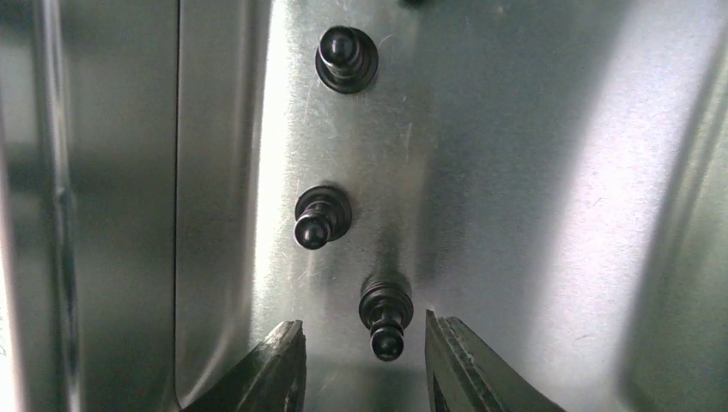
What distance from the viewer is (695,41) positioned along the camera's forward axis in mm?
92

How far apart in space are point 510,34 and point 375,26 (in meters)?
0.034

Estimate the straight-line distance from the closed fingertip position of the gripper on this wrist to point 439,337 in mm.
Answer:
19

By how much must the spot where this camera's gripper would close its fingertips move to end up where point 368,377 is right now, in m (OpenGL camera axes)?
(-0.001, -0.020, -0.023)

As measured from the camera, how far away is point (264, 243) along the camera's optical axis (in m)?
0.107

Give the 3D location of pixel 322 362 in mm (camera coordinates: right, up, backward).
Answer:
(-14, -49, -117)

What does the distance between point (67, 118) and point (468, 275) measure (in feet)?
0.329

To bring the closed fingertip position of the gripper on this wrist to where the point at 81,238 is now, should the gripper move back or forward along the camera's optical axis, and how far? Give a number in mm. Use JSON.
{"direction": "back", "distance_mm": 24}

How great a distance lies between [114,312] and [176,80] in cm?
6.1

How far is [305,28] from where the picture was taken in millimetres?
93

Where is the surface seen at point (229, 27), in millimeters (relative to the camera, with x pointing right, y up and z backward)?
(-35, 47, -94)

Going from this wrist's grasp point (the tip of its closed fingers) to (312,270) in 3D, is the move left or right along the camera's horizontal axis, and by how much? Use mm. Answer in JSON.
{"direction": "left", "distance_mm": 18}

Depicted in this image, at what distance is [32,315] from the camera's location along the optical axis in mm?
62

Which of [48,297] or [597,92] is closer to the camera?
[48,297]

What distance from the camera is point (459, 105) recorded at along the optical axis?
0.317 ft

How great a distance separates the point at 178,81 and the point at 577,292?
0.420 feet

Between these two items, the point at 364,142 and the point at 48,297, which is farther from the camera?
the point at 364,142

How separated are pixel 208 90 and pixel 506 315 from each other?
10.7 cm

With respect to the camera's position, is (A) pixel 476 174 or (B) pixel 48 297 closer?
(B) pixel 48 297

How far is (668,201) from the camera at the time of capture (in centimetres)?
10.2

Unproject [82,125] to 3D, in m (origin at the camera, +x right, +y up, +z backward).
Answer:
(-0.053, 0.016, -0.069)

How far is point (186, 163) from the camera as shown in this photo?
0.102 metres

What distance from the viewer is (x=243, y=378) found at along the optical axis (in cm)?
6.4

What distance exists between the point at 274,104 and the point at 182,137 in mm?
27

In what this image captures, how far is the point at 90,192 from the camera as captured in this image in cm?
7.3
